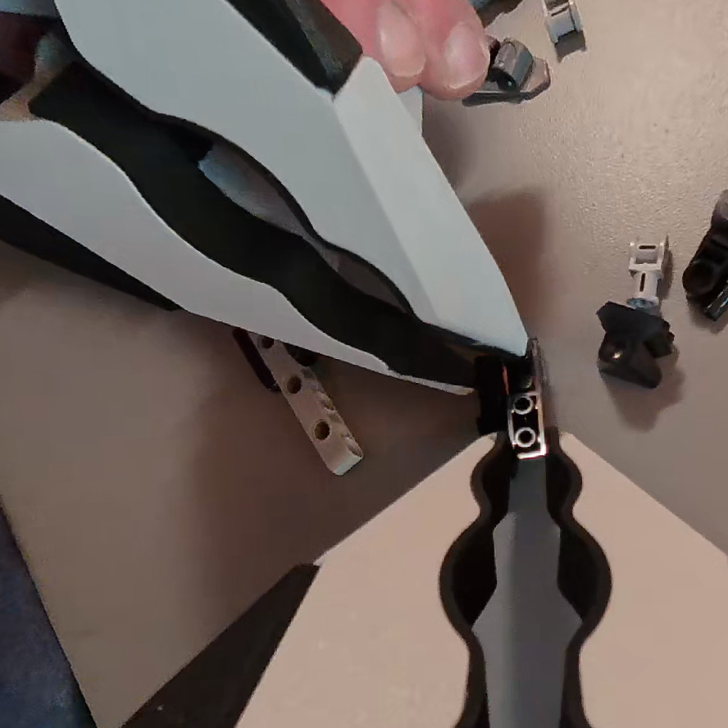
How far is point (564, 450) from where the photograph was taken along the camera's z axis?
0.12 m

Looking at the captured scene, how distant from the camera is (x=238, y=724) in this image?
0.230 ft

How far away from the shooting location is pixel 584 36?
0.18 m

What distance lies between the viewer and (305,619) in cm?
8.4

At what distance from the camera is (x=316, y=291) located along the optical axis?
0.15 m

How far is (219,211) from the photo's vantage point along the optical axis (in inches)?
5.93

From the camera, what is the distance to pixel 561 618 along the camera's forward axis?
5.65 inches

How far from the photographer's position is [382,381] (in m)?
0.19
